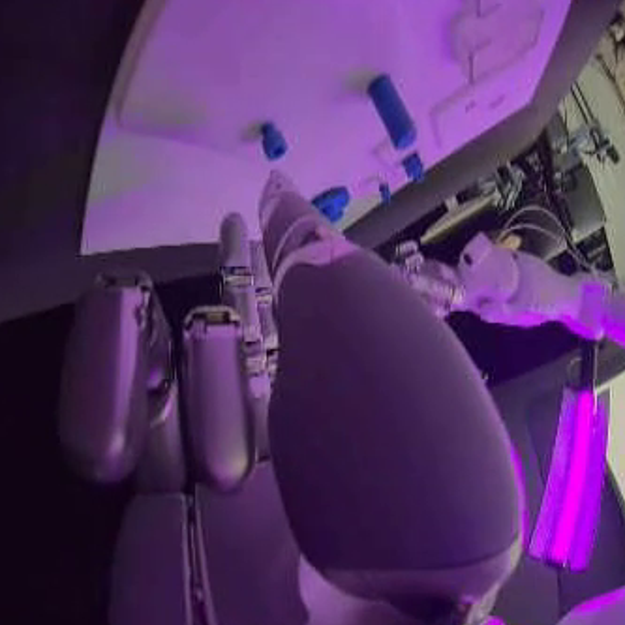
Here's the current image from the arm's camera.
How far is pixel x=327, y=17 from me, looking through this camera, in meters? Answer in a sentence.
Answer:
Pixel x=327, y=17 sits about 0.083m away.
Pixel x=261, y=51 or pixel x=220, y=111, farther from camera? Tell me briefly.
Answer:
Pixel x=220, y=111.
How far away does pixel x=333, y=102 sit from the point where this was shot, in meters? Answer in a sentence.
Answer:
It's 0.138m away.
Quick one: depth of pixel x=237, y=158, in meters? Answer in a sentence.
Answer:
Pixel x=237, y=158 sits about 0.149m away.
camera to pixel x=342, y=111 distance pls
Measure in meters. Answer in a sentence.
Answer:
The camera is 0.151m from pixel x=342, y=111.
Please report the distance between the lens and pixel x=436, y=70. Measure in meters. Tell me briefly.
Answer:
About 0.143m from the camera.
